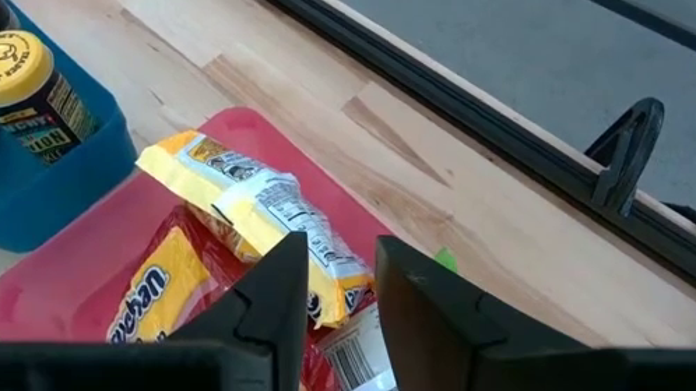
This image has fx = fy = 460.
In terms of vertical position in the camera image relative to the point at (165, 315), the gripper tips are further up.
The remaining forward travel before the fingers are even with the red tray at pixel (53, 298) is 5.4 inches.
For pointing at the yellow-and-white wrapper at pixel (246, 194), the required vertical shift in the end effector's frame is down.
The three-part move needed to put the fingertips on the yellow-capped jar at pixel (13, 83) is 6.7 inches left, 0.7 inches up and 6.1 inches forward.
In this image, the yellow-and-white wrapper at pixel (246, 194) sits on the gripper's left.
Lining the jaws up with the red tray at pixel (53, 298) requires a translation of 6.4 inches left and 4.4 inches down.
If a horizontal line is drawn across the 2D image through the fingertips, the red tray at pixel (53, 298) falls below it.
